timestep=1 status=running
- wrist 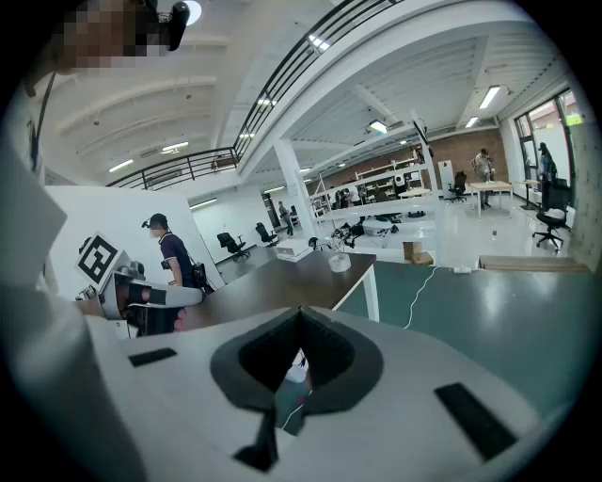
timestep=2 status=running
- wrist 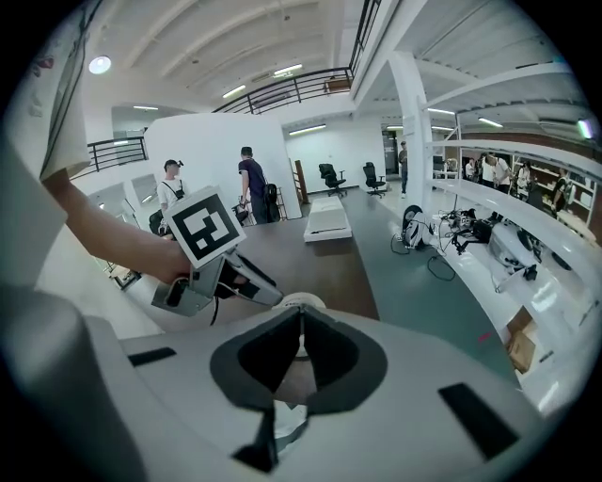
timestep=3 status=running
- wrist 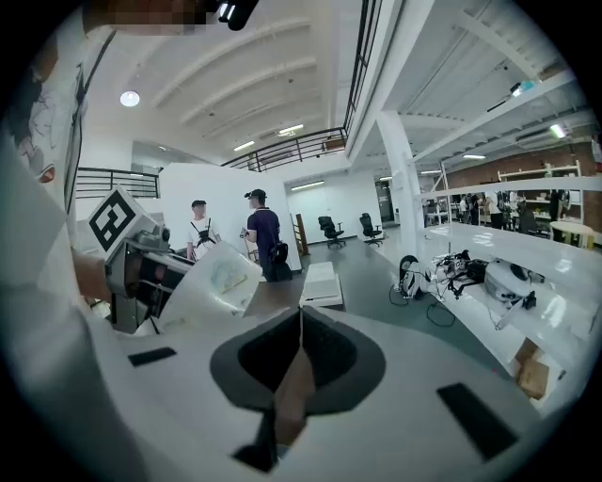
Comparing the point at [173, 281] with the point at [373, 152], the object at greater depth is the point at [373, 152].
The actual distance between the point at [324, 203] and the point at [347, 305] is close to 4.18 metres.
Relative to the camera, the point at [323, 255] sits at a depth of 4.04 metres.
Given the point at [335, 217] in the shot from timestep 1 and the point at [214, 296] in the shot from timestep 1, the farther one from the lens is the point at [335, 217] in the shot from timestep 1.
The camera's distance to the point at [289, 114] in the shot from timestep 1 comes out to 1.86 metres.
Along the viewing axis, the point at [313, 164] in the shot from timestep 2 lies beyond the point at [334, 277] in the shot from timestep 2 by 4.31 metres.
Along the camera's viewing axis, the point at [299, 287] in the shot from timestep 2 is 0.37 metres out.
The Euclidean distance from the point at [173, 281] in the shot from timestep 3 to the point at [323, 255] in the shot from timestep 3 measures 4.03 metres.
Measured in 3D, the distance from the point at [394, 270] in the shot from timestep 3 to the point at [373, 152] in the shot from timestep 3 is 3.11 metres.
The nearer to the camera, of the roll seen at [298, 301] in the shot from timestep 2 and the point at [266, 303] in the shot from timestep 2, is the point at [266, 303] in the shot from timestep 2.
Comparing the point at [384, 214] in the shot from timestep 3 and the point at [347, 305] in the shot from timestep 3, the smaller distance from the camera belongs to the point at [347, 305] in the shot from timestep 3.
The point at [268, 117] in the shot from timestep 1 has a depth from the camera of 2.06 metres.
